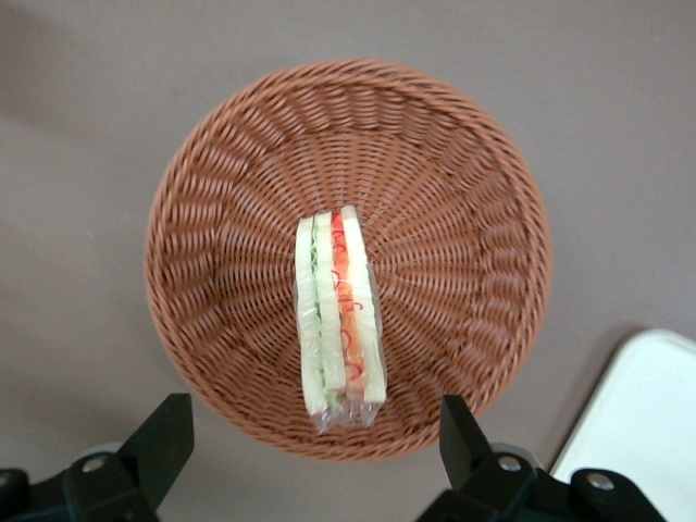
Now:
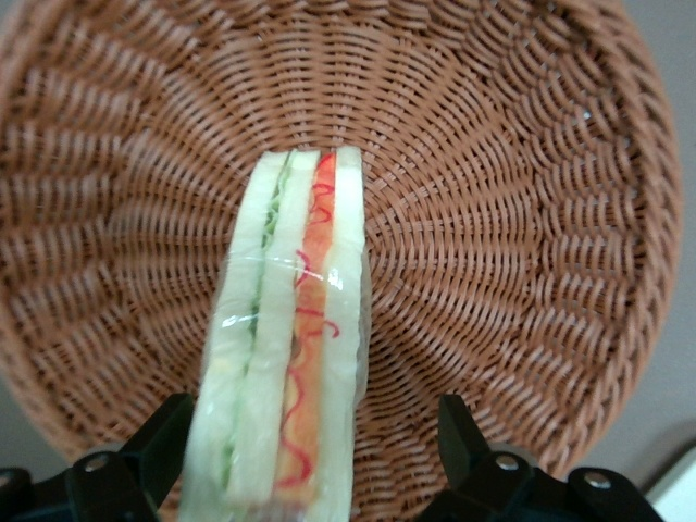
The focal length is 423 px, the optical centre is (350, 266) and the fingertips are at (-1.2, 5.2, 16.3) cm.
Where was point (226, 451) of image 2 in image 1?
[321, 370]
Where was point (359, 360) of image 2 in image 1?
[376, 317]
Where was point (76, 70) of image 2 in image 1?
[192, 200]
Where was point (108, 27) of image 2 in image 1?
[205, 173]
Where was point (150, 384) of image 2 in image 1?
[258, 373]
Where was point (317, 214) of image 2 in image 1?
[337, 248]
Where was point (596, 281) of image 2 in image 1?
[511, 250]
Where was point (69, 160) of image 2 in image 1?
[192, 249]
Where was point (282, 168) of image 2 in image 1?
[312, 226]
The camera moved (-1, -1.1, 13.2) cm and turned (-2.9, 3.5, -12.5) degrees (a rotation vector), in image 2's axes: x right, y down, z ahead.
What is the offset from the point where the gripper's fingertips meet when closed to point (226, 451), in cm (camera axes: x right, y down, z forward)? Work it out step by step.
Match in image 1: (321, 370)
Lens distortion: small
Corrected for the turn = (321, 370) rotated by (2.9, -3.5, 12.5) degrees = (276, 337)
Disparity in y = 337 - 451 = -114 px
Pixels from centre = 337 - 266 = 71 px
Depth = (focal length × move down - pixels from centre × move ahead) / disparity = (423 × (-1.1) - 71 × 13.2) / (-114) = (-465.3 - 937.2) / (-114) = -1402.5 / (-114) = 12.3 cm
Right of the camera = (x - centre x) × depth / focal length = (226 - 350) × 12.3 / 423 = -3.6 cm
Down from the camera = (y - centre y) × depth / focal length = (451 - 266) × 12.3 / 423 = 5.4 cm
From the fingertips = (right, down, depth) - fingertips = (-3.6, 5.4, 12.3) - (-1.2, 5.2, 16.3) = (-2.4, 0.2, -4.0) cm
Between the fingers? maybe
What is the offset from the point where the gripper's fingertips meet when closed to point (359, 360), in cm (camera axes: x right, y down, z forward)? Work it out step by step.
Match in image 1: (376, 317)
Lens distortion: small
Corrected for the turn = (376, 317) rotated by (2.9, -3.5, 12.5) degrees = (341, 297)
Disparity in y = 297 - 360 = -63 px
Pixels from centre = 297 - 266 = 31 px
Depth = (focal length × move down - pixels from centre × move ahead) / disparity = (423 × (-1.1) - 31 × 13.2) / (-63) = (-465.3 - 409.2) / (-63) = -874.5 / (-63) = 13.9 cm
Right of the camera = (x - centre x) × depth / focal length = (359 - 350) × 13.9 / 423 = 0.3 cm
Down from the camera = (y - centre y) × depth / focal length = (360 - 266) × 13.9 / 423 = 3.1 cm
From the fingertips = (right, down, depth) - fingertips = (0.3, 3.1, 13.9) - (-1.2, 5.2, 16.3) = (1.5, -2.1, -2.4) cm
Between the fingers? no
